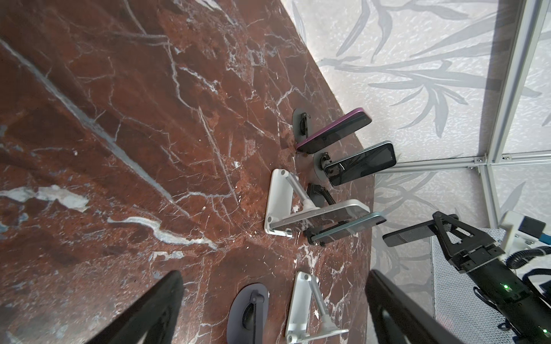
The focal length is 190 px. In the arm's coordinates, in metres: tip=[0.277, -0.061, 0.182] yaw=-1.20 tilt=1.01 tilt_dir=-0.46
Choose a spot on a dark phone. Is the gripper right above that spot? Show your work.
Dark phone: at (376, 158)
Going straight down, the gripper lands at: (147, 239)
Gap right in the picture ≈ 0.379 m
Gap up in the picture ≈ 0.122 m
Picture right, in the arm's axes = (cos(yaw), sin(yaw)) = (cos(-1.20), sin(-1.20)) = (0.362, -0.932)
Picture up, in the arm's axes = (-sin(yaw), cos(yaw)) = (0.932, 0.362)
Move = gap right * picture right + gap up * picture up = 0.379 * (0.362, -0.932) + 0.122 * (0.932, 0.362) = (0.251, -0.309) m
Goal = tip + move = (0.277, -0.061) + (0.251, -0.309) = (0.528, -0.370) m
Distance to move = sqrt(0.251^2 + (-0.309)^2) = 0.398 m
Lined up (within 0.02 m)? 0.398 >= 0.02, so no
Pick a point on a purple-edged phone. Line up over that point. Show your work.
Purple-edged phone: at (356, 118)
Going straight down, the gripper lands at: (147, 239)
Gap right in the picture ≈ 0.277 m
Gap up in the picture ≈ 0.175 m
Picture right, in the arm's axes = (cos(yaw), sin(yaw)) = (cos(-1.20), sin(-1.20)) = (0.362, -0.932)
Picture up, in the arm's axes = (-sin(yaw), cos(yaw)) = (0.932, 0.362)
Move = gap right * picture right + gap up * picture up = 0.277 * (0.362, -0.932) + 0.175 * (0.932, 0.362) = (0.263, -0.195) m
Goal = tip + move = (0.277, -0.061) + (0.263, -0.195) = (0.540, -0.256) m
Distance to move = sqrt(0.263^2 + (-0.195)^2) = 0.327 m
Already lined up (within 0.02 m)? 0.327 >= 0.02, so no
